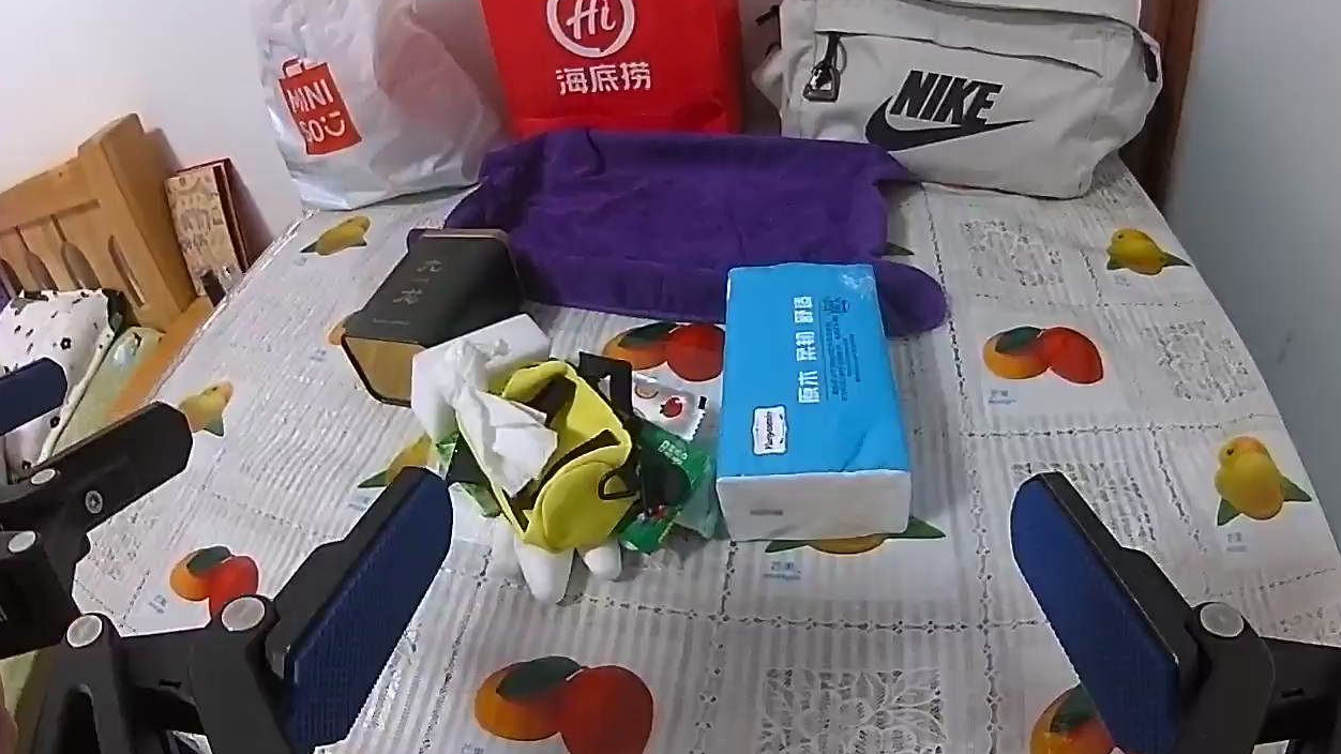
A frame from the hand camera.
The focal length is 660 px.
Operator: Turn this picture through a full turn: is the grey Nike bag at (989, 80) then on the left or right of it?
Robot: Right
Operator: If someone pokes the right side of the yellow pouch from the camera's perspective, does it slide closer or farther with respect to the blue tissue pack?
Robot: Farther
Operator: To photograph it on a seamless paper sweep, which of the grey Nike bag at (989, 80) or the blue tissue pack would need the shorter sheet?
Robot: The blue tissue pack
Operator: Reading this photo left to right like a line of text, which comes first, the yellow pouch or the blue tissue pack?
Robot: The yellow pouch
